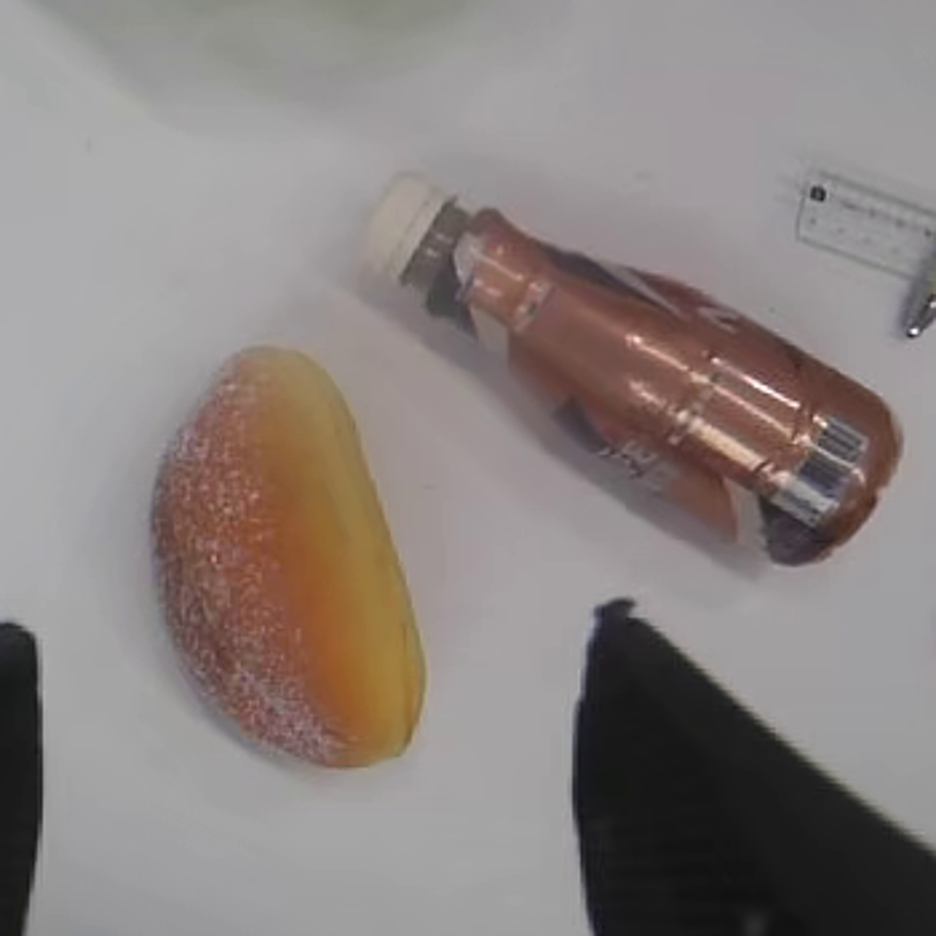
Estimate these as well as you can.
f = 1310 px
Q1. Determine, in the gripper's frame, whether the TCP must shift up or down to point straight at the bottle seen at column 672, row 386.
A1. Down.

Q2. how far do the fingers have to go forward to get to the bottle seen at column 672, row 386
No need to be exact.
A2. 24 centimetres.

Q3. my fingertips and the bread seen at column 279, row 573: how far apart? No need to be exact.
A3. 21 centimetres.

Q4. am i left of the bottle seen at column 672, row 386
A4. Yes.

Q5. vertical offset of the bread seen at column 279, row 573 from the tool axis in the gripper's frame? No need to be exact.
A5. Down: 9 centimetres.

